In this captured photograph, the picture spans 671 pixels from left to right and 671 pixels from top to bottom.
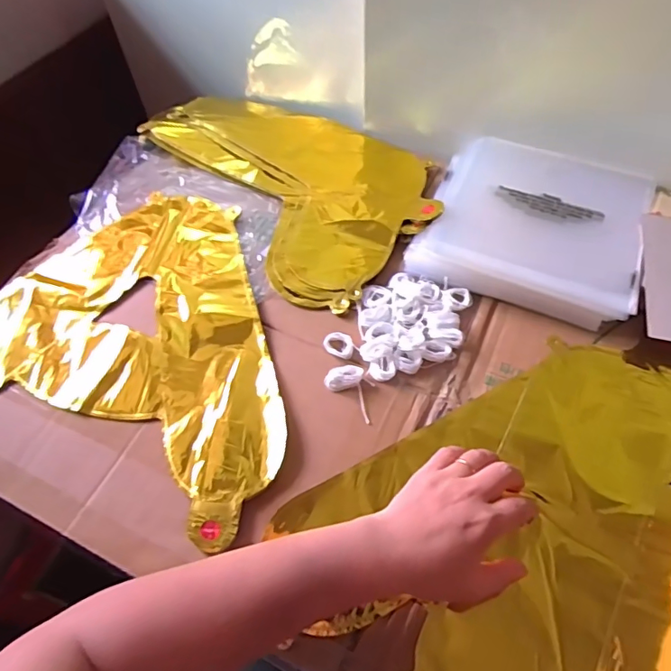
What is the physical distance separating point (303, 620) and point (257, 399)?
19.5cm

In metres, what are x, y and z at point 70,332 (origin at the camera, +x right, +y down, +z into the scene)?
(-0.275, -0.003, 0.545)

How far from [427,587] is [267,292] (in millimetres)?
331

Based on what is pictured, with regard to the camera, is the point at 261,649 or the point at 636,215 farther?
the point at 636,215

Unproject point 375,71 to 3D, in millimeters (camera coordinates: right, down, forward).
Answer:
(49, -323, 648)

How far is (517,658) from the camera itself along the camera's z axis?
37.6cm

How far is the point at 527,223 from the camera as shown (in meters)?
0.576

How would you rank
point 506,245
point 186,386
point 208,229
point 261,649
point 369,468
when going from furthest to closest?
point 208,229
point 506,245
point 186,386
point 369,468
point 261,649

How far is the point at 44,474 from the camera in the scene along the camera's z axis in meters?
0.474

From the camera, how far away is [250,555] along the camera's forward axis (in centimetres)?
34.0

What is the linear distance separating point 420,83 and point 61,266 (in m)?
0.487

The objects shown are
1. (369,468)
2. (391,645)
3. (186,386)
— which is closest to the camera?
(391,645)

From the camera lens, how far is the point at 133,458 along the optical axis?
0.477 m

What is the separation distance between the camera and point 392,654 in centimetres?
38.3

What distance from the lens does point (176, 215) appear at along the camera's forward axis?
0.651m

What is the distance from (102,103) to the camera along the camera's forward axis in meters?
1.115

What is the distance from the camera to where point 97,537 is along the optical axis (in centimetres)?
44.4

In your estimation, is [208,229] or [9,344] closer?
[9,344]

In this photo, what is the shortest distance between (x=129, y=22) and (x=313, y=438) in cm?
83.5

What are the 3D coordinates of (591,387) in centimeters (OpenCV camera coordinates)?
(23.8, 4.8, 48.5)

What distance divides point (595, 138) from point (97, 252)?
631 millimetres

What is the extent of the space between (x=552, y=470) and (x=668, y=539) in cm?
9.7

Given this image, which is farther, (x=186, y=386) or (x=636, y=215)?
(x=636, y=215)
